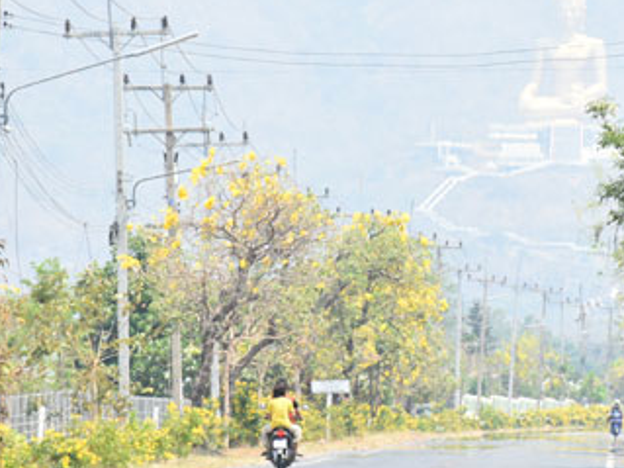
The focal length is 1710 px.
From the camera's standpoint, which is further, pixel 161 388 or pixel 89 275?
pixel 161 388

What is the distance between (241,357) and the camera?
53327 mm

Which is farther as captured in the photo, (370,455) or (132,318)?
(132,318)

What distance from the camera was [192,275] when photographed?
5113 cm

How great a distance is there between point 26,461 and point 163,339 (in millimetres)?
30460

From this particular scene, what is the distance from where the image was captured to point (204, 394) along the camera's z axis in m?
52.5

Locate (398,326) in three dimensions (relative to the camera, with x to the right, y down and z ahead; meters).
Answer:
(3.71, 3.97, 73.69)

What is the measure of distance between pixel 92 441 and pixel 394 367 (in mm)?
43552

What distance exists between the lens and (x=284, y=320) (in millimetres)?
53236

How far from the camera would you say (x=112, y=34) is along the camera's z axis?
43654 mm

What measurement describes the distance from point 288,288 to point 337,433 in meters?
16.8

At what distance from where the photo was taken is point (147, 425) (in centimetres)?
4079

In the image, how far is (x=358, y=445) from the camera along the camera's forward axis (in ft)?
204

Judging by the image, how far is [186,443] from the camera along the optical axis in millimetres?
43953

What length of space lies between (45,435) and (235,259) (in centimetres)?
1636

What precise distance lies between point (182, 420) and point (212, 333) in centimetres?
724

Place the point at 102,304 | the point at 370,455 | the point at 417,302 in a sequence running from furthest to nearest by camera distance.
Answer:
the point at 417,302 > the point at 370,455 > the point at 102,304

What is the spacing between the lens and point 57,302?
37.3 m

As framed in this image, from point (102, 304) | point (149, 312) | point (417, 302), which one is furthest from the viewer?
point (417, 302)

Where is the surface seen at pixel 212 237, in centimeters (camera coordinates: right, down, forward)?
(-296, 11, 5146)

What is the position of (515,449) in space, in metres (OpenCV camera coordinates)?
(7.25, 7.69, 60.76)

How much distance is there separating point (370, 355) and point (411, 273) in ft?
14.7

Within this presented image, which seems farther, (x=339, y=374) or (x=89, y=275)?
(x=339, y=374)
